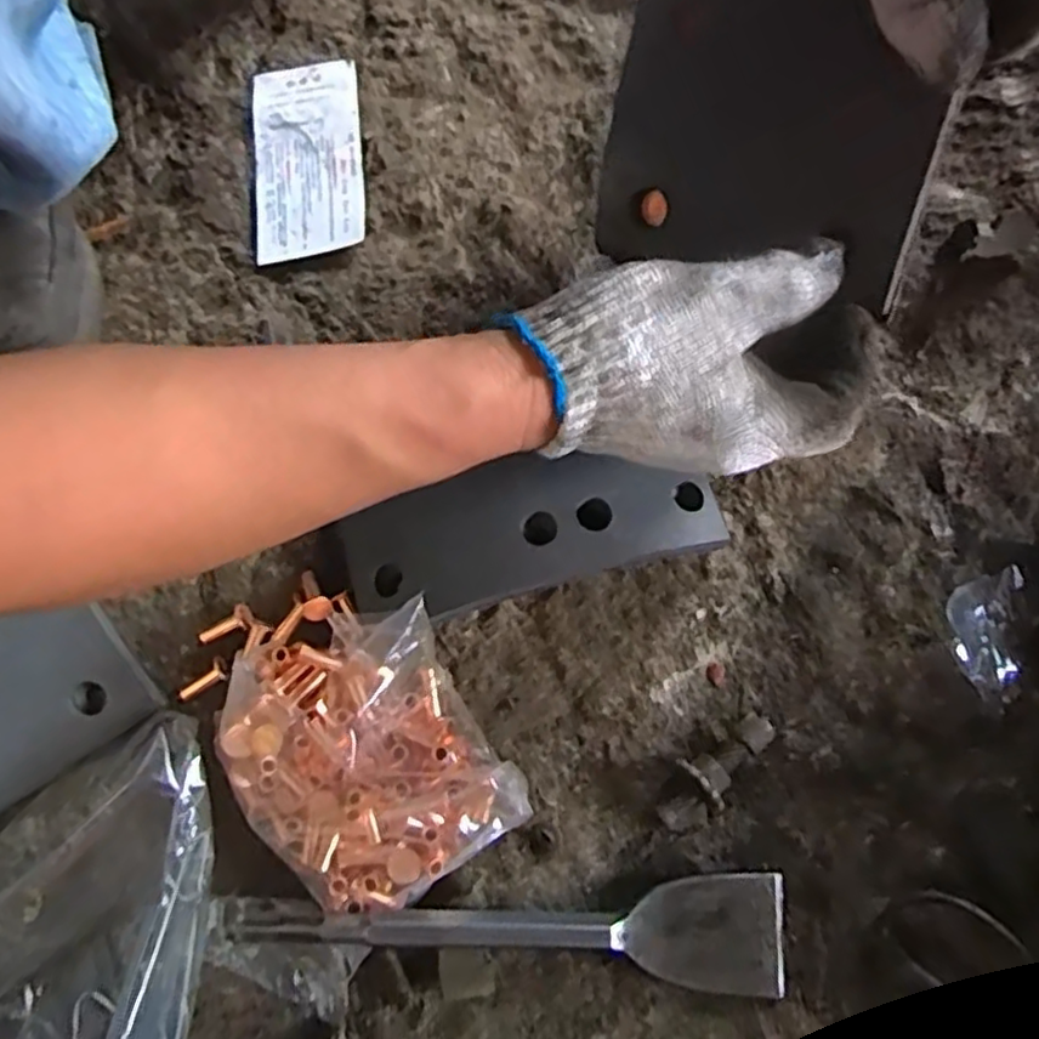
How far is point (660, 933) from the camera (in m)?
0.334
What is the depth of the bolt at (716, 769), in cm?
37.1
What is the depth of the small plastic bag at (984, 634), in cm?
38.3
